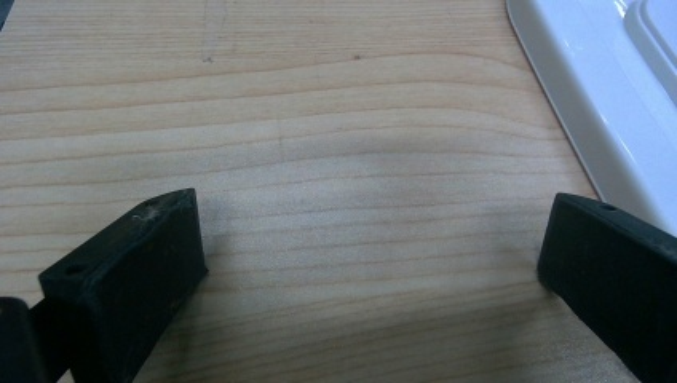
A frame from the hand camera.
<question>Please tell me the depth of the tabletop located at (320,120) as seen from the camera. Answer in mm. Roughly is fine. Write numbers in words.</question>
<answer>One hundred sixteen millimetres.</answer>
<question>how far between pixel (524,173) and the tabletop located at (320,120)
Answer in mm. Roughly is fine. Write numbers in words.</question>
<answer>Sixty-eight millimetres.</answer>
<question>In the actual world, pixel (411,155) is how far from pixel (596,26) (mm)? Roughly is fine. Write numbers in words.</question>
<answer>Eighty-five millimetres.</answer>
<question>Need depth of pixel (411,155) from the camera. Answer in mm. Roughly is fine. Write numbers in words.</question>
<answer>One hundred eleven millimetres.</answer>
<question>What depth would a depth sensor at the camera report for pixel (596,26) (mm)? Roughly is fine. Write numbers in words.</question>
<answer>One hundred twenty-four millimetres.</answer>
